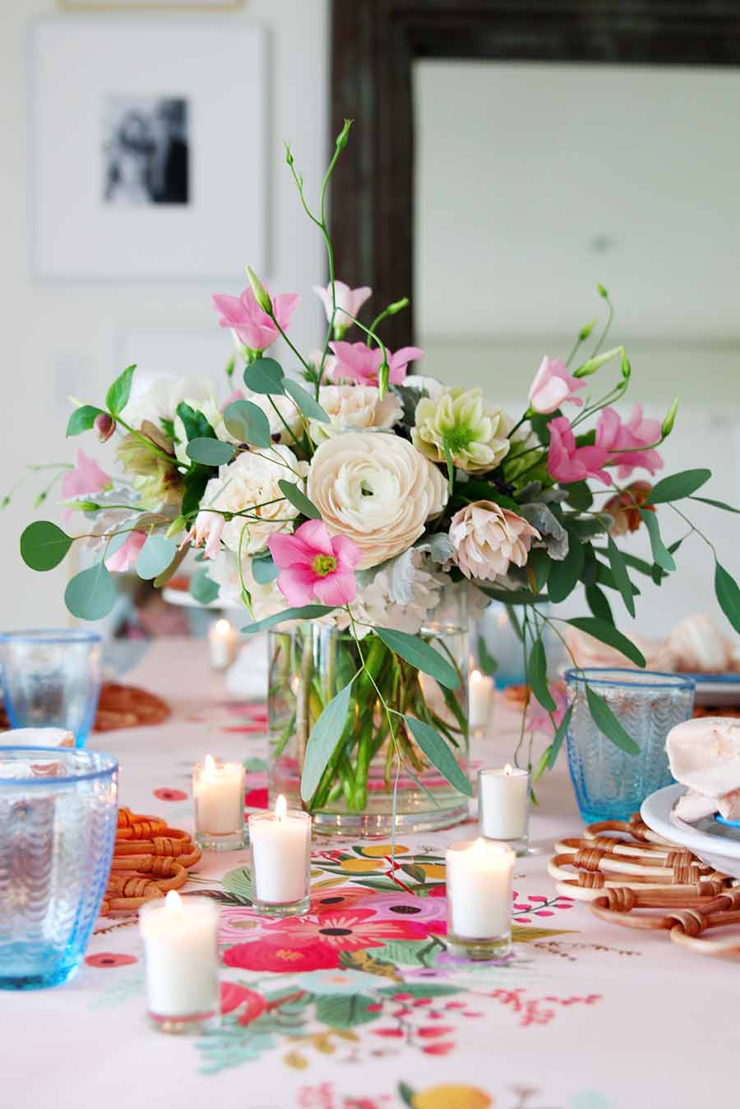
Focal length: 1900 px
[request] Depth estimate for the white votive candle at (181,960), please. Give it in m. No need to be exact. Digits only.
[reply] 0.97
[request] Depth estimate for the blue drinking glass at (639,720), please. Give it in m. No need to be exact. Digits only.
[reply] 1.30
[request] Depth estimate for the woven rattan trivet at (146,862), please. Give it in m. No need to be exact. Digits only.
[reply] 1.20
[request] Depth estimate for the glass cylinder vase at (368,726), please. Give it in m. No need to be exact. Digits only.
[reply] 1.32
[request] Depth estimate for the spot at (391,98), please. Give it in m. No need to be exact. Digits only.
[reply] 3.14
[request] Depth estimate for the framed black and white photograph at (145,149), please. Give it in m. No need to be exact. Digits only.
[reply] 3.23
